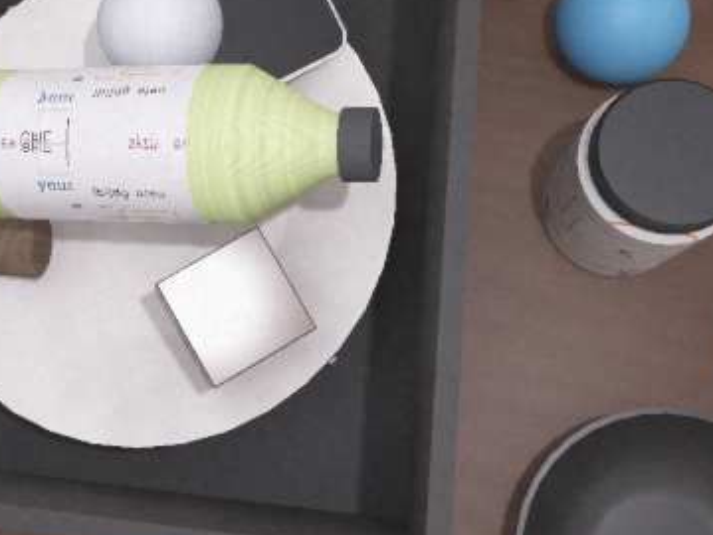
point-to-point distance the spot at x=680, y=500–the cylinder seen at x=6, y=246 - 0.354 m
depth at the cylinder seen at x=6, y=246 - 0.491 m
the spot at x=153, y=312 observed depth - 0.519 m
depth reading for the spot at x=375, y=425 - 0.561 m
